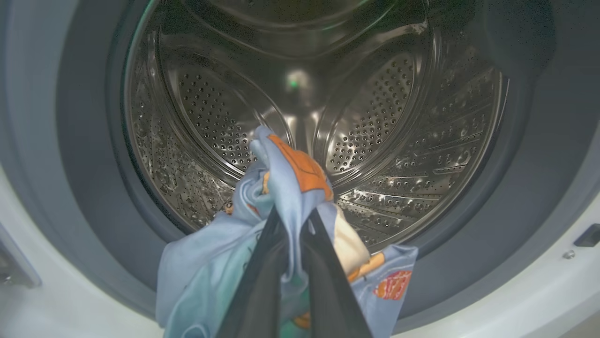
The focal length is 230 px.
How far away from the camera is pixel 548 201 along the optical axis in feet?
0.454

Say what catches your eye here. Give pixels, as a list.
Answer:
- grey seal (84,141)

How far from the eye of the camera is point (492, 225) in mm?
177

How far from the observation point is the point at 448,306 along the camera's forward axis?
0.183 metres

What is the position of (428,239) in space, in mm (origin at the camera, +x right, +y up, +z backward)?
(131, -77, -233)

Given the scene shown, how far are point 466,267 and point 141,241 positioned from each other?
0.257m

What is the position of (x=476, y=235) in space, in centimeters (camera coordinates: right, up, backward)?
(14.7, -6.0, -18.8)

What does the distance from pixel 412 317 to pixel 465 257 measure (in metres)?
0.069

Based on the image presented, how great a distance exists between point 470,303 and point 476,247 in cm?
4.3

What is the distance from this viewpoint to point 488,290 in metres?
0.166

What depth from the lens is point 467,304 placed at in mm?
174

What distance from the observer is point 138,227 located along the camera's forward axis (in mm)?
176

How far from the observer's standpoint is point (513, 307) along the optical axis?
17.0 centimetres

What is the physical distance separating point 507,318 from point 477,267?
0.052 meters

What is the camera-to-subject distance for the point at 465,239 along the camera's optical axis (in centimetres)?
19.6
